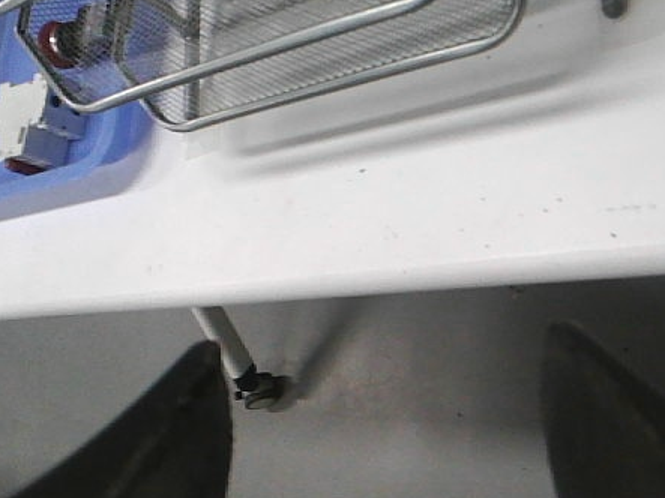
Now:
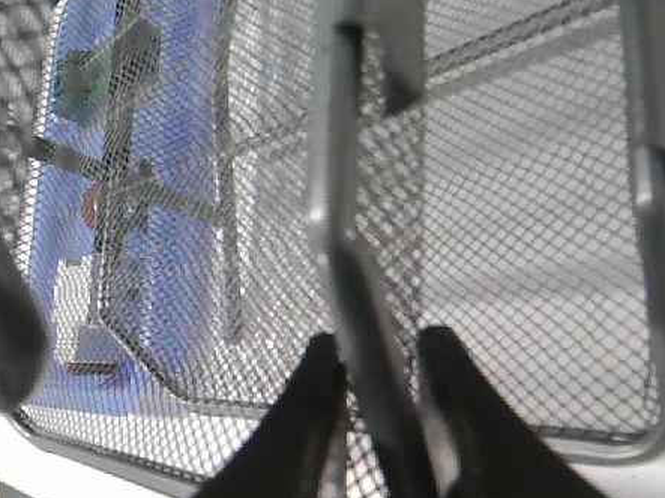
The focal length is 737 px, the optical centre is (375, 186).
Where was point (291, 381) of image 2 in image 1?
on the gripper
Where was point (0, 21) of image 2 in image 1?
out of view
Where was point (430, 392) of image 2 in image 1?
on the gripper
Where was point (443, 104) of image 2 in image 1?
out of view
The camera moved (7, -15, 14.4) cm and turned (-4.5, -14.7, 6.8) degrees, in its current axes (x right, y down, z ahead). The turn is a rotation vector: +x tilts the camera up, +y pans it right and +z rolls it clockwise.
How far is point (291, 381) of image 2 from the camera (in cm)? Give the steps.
In image 1: it moves with the camera, so can't triangulate
Depth: about 9.7 cm
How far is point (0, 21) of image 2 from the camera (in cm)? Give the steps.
In image 1: out of view, so can't triangulate
Depth: about 15.8 cm
